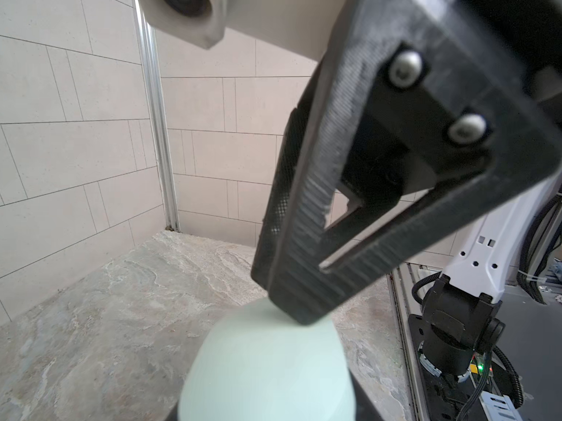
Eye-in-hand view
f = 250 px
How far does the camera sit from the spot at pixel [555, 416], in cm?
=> 34.4 cm
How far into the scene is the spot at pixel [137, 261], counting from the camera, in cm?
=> 65.8 cm
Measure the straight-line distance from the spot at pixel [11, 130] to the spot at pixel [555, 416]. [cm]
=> 98.7 cm
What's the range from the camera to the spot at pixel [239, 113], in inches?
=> 27.1 in
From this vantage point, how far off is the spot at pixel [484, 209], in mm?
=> 63 mm
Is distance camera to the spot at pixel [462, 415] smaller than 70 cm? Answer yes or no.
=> Yes
